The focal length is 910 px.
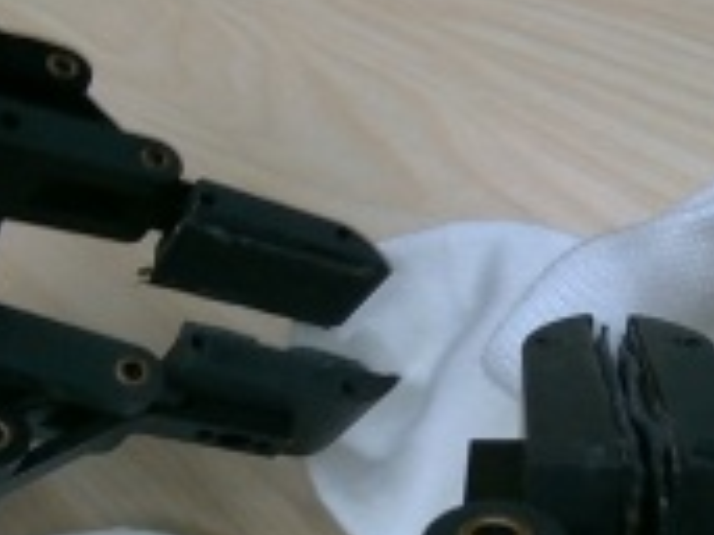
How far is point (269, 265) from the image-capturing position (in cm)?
17.5

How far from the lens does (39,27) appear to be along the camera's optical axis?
321 millimetres

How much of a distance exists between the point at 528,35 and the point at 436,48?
0.026 meters

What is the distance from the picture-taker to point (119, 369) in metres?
0.143

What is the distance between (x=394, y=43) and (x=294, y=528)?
143 mm

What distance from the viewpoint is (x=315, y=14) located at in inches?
11.15

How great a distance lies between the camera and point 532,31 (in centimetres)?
25.0

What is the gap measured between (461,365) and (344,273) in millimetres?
29

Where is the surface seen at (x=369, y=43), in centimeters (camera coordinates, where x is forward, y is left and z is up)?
(26.8, -0.5, 6.3)

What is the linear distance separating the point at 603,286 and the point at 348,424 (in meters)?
0.076

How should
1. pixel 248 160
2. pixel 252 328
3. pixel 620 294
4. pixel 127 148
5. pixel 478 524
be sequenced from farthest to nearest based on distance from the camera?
pixel 248 160
pixel 252 328
pixel 127 148
pixel 620 294
pixel 478 524

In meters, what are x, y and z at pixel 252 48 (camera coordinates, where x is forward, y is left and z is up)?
(0.282, 0.029, 0.064)

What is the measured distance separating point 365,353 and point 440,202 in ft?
0.172

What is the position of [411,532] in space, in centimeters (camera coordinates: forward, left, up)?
(16.7, -1.0, -4.9)

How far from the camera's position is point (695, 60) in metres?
0.225

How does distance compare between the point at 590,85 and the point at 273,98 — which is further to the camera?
the point at 273,98

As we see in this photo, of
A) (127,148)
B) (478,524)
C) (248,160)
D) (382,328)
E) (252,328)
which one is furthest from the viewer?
(248,160)

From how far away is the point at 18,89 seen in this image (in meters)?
0.170

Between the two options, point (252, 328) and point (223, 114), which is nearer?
point (252, 328)

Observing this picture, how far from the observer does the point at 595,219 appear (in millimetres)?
205

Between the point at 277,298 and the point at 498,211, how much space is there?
2.48 inches

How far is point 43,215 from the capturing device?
0.167 m

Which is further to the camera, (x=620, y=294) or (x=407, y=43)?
(x=407, y=43)
